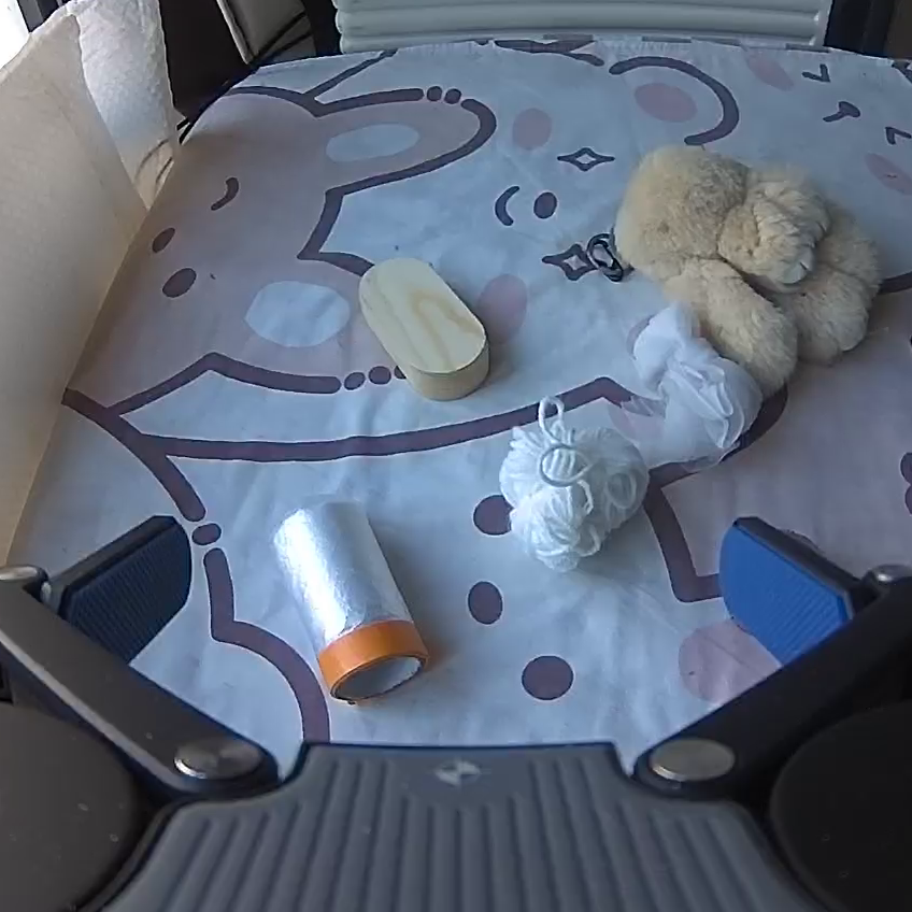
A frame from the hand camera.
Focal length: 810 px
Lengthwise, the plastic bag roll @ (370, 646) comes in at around 9 centimetres.
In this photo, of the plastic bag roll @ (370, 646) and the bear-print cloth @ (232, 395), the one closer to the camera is the plastic bag roll.
